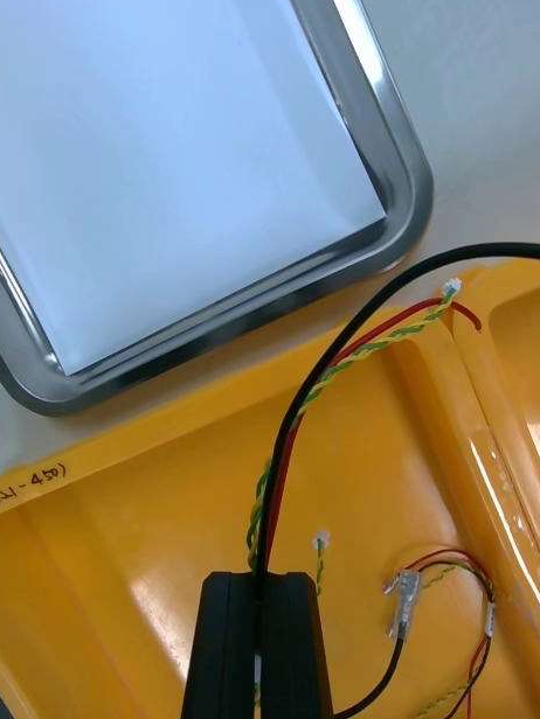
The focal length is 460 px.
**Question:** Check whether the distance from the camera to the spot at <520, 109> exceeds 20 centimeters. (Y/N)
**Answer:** Y

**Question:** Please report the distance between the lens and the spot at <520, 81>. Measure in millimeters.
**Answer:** 239 millimeters

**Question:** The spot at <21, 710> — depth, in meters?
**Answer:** 0.256 meters

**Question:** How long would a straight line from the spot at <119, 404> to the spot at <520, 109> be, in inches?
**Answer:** 11.1 inches

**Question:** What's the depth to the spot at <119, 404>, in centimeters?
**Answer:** 29.0 centimeters

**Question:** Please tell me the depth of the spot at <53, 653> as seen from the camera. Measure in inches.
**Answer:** 11.2 inches

